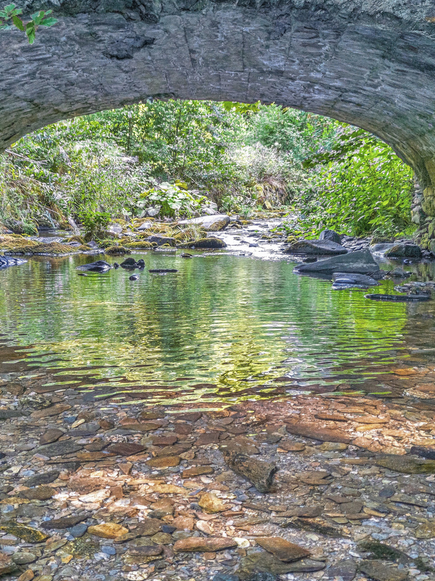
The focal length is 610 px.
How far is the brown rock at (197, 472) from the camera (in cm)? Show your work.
Endpoints: (181, 473), (212, 468)
True size ≈ 9.8 cm
Size in the image = √((212 - 181)² + (473 - 468)²) = 31 px
Distance = focal length × true size / size in the image = 610 × 9.8 / 31 = 192.8 cm
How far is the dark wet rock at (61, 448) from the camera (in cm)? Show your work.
Endpoints: (36, 452), (79, 444)
True size ≈ 15.0 cm
Size in the image = √((79 - 36)² + (452 - 444)²) = 44 px
Distance = focal length × true size / size in the image = 610 × 15.0 / 44 = 208.0 cm
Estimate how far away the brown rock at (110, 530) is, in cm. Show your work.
Endpoints: (87, 530), (128, 530)
True size ≈ 10.7 cm
Size in the image = 128 - 87 = 41 px
Distance = focal length × true size / size in the image = 610 × 10.7 / 41 = 159.2 cm
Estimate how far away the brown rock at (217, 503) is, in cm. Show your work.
Endpoints: (202, 493), (228, 509)
True size ≈ 8.7 cm
Size in the image = √((228 - 202)² + (509 - 493)²) = 31 px
Distance = focal length × true size / size in the image = 610 × 8.7 / 31 = 171.2 cm
